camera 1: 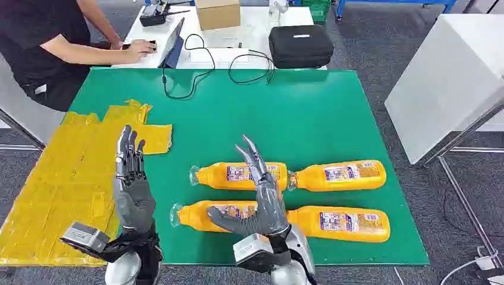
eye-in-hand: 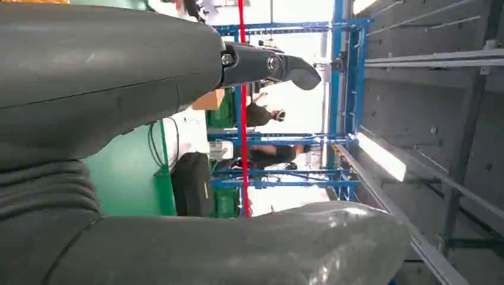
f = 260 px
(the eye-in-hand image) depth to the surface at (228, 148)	1.22 m
